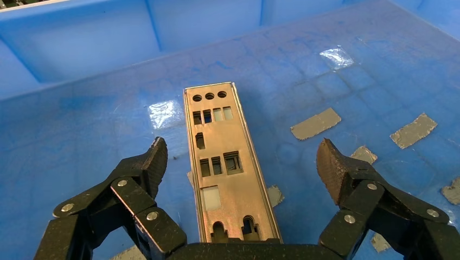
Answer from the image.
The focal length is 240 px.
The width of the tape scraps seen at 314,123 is 17 millimeters.
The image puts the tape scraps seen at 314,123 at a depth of 209 millimeters.
